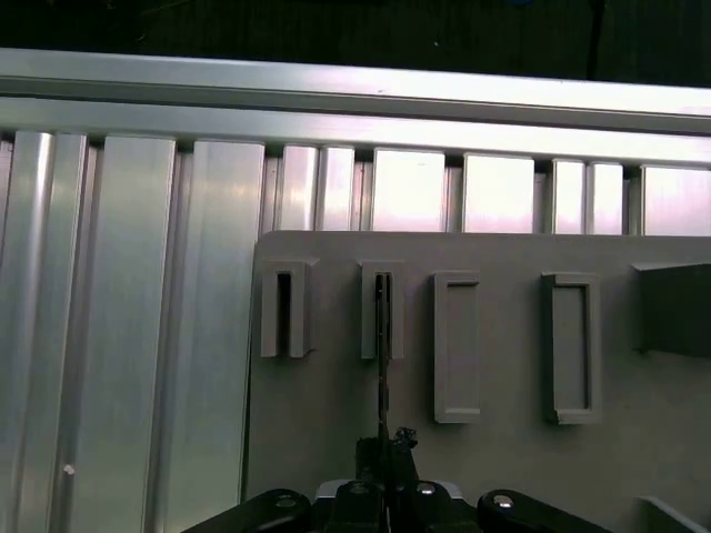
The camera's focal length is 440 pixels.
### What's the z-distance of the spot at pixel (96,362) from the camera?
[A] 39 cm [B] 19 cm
[B]

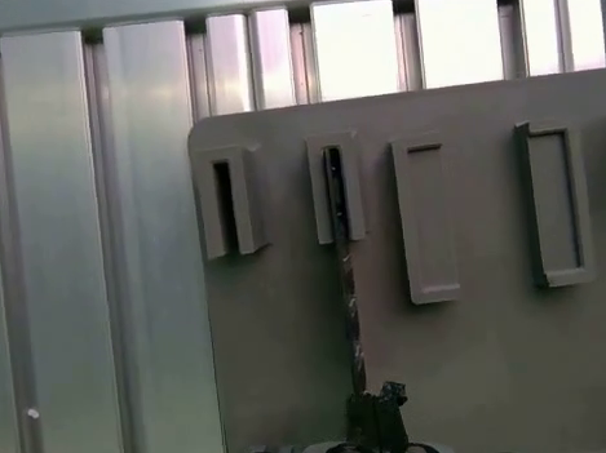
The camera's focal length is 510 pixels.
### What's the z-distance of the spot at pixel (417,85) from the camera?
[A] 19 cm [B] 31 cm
[A]

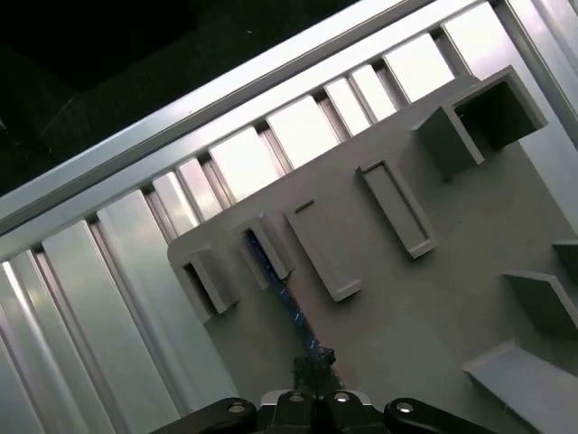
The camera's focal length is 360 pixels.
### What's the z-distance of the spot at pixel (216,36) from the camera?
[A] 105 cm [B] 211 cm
[A]

